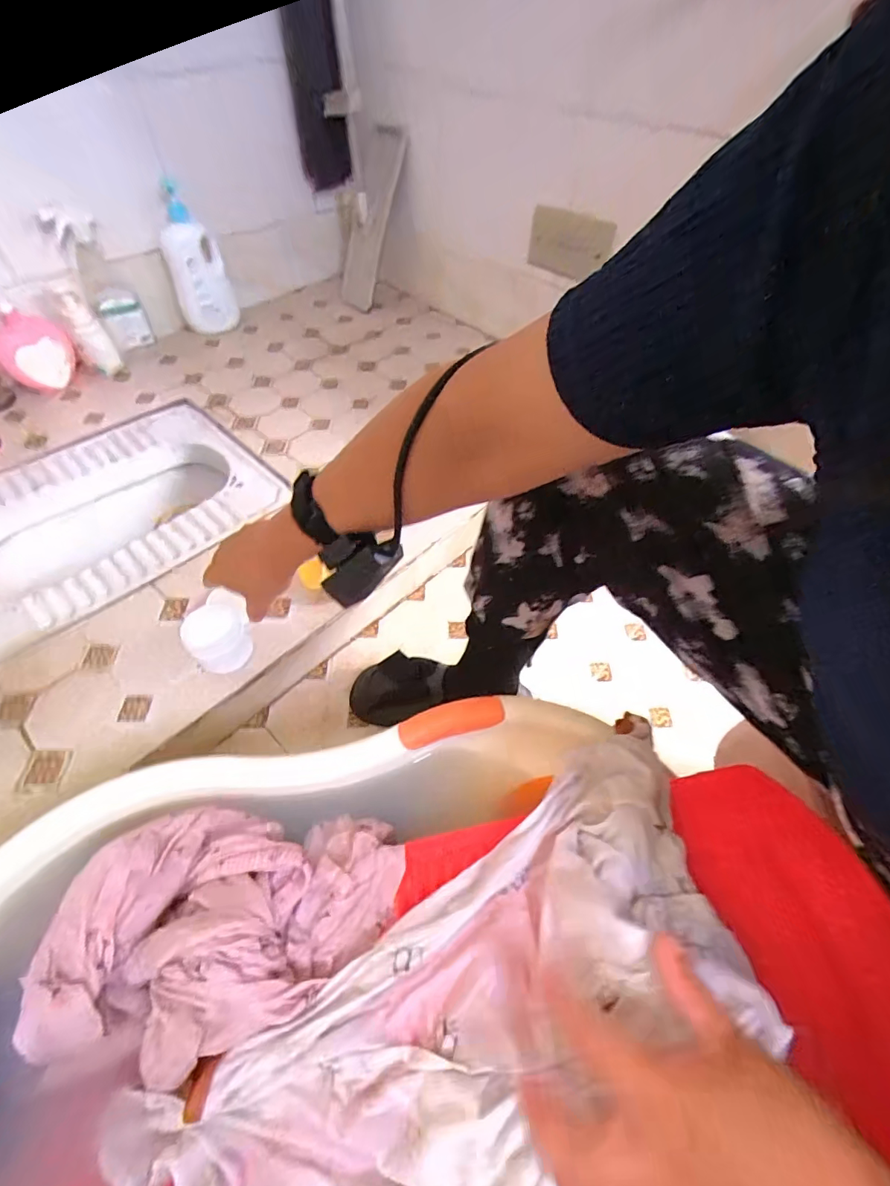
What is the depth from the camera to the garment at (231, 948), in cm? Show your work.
Opposite edges: (24, 1061), (379, 823)
Real span across the view ≈ 31.2 cm
Apparent span = √((379 − 24)² + (1061 − 823)²) = 427 px
Focal length ≈ 470 px
Depth = focal length × real span ÷ apparent span = 470 × 31.2 ÷ 427 = 34.3 cm
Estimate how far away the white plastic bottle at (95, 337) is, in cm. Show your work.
Opposite edges: (64, 290), (113, 375)
Real span across the view ≈ 19.0 cm
Apparent span = √((113 − 64)² + (375 − 290)²) = 98 px
Depth = focal length × real span ÷ apparent span = 470 × 19.0 ÷ 98 = 91.1 cm
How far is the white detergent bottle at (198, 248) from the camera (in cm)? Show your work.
Opposite edges: (166, 177), (219, 335)
Real span across the view ≈ 33.6 cm
Apparent span = √((219 − 166)² + (335 − 177)²) = 167 px
Depth = focal length × real span ÷ apparent span = 470 × 33.6 ÷ 167 = 94.6 cm
